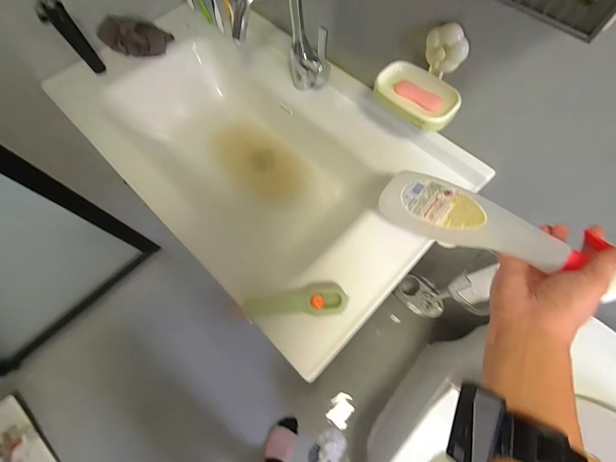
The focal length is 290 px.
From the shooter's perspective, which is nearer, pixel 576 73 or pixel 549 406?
pixel 549 406

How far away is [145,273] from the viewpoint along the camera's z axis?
1467 mm

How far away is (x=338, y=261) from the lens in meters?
0.52

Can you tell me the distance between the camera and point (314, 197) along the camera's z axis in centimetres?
70.5

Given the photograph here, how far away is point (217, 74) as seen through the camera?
77.9 cm

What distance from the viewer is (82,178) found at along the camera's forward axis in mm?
1125

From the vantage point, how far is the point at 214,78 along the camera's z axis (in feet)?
2.56

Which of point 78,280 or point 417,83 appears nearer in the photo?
point 417,83

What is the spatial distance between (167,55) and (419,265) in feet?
3.59

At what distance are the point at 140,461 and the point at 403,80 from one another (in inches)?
66.10

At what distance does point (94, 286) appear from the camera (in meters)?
1.46

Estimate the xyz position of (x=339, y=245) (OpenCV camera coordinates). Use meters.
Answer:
(0.060, 0.026, 0.527)

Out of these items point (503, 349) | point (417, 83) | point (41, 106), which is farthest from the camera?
point (41, 106)

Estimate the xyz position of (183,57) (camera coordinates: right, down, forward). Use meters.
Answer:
(-0.327, -0.458, 0.771)

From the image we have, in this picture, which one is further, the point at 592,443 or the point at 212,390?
the point at 212,390

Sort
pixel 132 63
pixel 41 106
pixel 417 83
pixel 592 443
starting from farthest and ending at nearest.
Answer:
pixel 41 106
pixel 132 63
pixel 592 443
pixel 417 83

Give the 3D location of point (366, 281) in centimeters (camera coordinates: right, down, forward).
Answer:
(10.4, 8.8, 49.7)

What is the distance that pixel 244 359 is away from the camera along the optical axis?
149.1 centimetres

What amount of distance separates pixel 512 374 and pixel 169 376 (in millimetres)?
1555

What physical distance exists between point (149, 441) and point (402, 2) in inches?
69.17

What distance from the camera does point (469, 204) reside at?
394 mm

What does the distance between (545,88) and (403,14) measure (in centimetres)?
26.2

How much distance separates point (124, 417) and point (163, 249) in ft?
2.50
